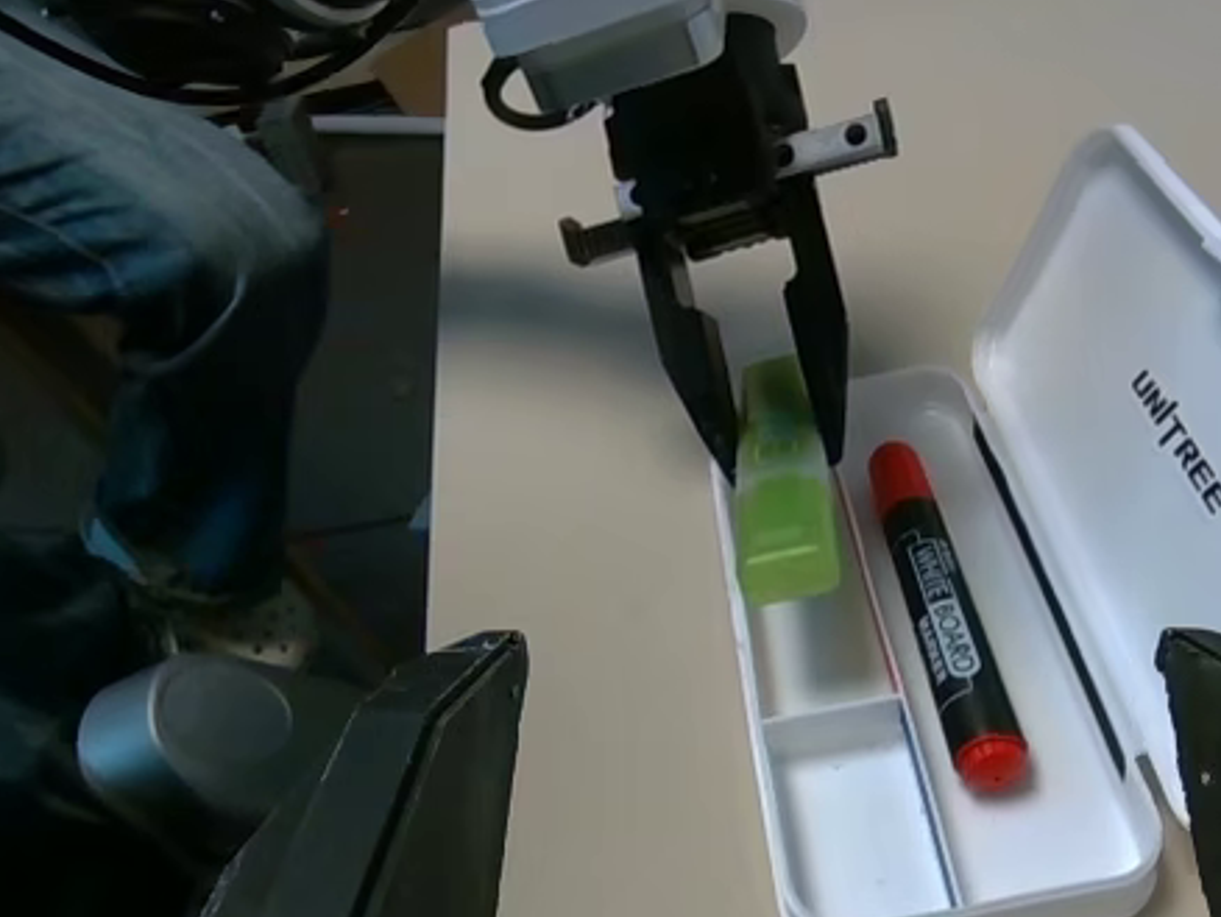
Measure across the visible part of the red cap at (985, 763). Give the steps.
Physical size ≈ 1.6 cm
Opposite edges: (957, 763), (1027, 763)
Size in the image = 1027 − 957 = 70 px
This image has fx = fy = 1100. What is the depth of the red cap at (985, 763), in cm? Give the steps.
Distance from the camera = focal length × physical size ÷ size in the image = 1100 × 1.6 ÷ 70 = 25.1 cm
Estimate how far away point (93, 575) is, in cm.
92.3
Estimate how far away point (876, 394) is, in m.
0.37
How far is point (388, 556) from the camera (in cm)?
157.5
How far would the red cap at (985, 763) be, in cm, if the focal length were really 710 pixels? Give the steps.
Distance from the camera = focal length × physical size ÷ size in the image = 710 × 1.6 ÷ 70 = 16.2 cm
